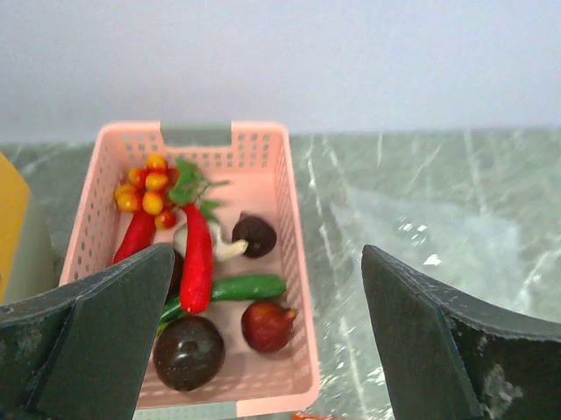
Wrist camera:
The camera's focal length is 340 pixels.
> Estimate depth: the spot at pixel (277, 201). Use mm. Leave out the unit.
436
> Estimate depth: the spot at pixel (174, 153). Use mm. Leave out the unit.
416
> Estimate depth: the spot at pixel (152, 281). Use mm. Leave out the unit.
129
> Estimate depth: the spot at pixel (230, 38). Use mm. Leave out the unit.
372
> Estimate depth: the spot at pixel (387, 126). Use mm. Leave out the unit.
528
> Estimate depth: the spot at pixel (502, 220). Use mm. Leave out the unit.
467
